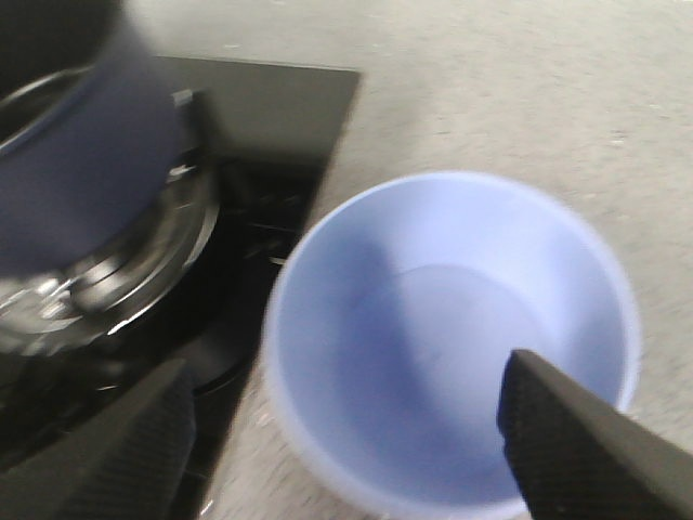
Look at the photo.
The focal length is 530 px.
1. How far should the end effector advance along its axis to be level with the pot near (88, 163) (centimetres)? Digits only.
13.9
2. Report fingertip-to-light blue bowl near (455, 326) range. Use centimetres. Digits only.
17.5
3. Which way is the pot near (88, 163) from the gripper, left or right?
left
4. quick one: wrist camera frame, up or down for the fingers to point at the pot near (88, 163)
up
